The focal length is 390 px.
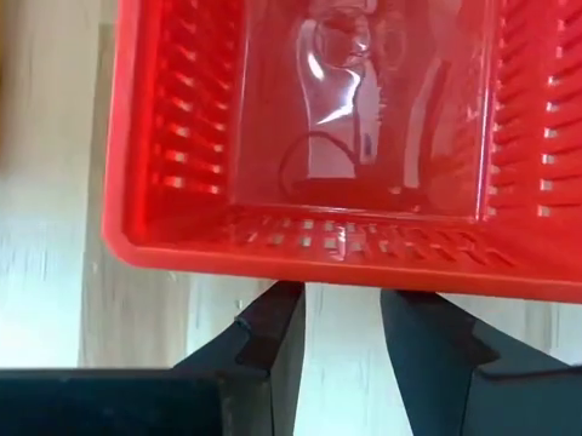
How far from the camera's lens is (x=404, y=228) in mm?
142

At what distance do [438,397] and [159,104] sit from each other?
0.300 feet

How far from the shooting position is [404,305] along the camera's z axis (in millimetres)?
83

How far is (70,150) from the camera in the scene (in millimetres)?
165

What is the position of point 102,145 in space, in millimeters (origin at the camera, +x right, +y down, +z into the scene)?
(-77, -29, 164)

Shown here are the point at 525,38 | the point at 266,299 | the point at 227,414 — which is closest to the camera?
the point at 227,414

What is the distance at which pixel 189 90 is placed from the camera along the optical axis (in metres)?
0.12

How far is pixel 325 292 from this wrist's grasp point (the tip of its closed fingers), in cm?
4.7

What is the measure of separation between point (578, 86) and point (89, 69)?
0.17 metres

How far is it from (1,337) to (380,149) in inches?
6.73

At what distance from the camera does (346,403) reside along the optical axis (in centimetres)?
15.3

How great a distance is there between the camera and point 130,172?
3.59 inches

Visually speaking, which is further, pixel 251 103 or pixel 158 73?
pixel 251 103

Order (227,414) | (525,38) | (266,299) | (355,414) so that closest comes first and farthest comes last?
(227,414) < (266,299) < (525,38) < (355,414)

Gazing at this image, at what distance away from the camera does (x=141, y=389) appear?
0.04 m

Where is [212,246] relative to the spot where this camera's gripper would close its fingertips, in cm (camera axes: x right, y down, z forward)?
(-3.5, -1.3, -1.3)

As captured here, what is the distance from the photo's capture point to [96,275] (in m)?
0.16

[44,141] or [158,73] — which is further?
[44,141]

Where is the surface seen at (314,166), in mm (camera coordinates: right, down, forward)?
(9, -20, 152)

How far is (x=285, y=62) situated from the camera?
0.15 metres

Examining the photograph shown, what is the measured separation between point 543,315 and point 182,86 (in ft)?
0.51

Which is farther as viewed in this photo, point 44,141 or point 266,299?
point 44,141

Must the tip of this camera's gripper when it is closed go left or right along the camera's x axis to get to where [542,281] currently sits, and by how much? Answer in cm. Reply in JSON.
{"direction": "right", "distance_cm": 3.8}

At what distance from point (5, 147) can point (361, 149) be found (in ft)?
0.48

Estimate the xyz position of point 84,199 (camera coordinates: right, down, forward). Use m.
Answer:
(-0.084, -0.008, 0.164)

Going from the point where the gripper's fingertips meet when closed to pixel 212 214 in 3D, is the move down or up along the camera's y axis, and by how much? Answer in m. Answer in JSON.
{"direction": "up", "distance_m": 0.021}
